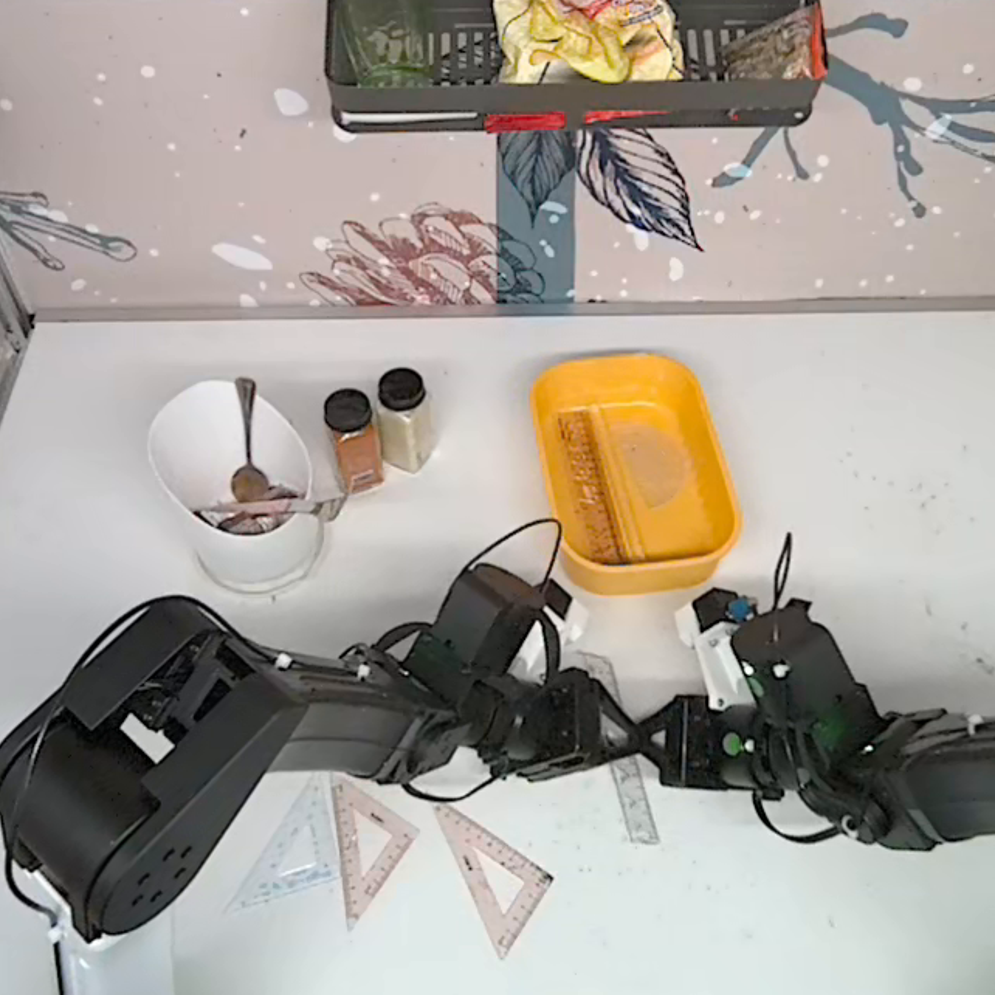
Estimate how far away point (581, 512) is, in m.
1.05
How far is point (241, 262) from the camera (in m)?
1.23
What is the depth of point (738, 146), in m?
1.16
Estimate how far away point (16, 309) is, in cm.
125.2
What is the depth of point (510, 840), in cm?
86.7
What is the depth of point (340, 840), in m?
0.87
